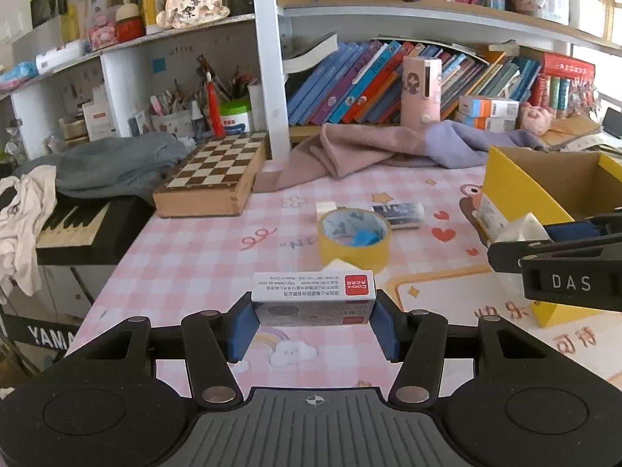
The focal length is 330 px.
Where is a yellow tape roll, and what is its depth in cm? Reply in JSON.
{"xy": [339, 225], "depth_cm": 42.9}
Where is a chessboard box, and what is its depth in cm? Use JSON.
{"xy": [206, 201], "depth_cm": 49.1}
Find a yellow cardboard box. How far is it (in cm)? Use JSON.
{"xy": [560, 187], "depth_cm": 42.0}
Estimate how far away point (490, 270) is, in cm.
36.5
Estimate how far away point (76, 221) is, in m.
0.488
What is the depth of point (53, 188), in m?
0.509
